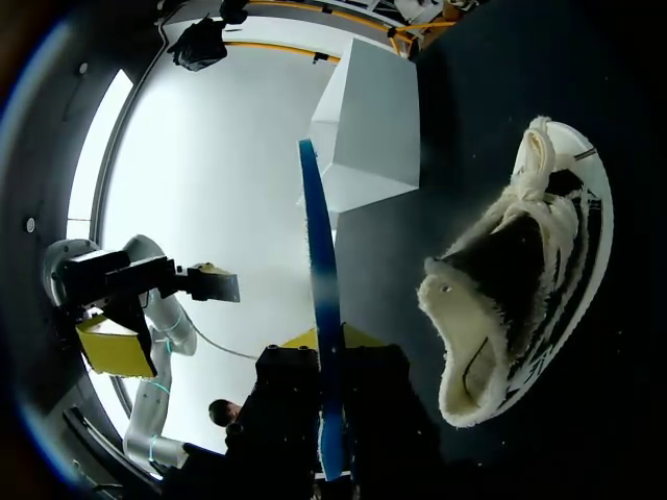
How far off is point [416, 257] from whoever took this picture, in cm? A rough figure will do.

Roughly 31 cm.

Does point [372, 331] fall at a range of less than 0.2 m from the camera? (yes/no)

No.

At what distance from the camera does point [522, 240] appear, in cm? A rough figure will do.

Roughly 8 cm.

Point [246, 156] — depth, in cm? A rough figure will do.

Roughly 132 cm.

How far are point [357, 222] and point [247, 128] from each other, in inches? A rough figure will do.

Roughly 51 in.

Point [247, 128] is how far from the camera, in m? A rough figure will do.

Roughly 1.30 m.

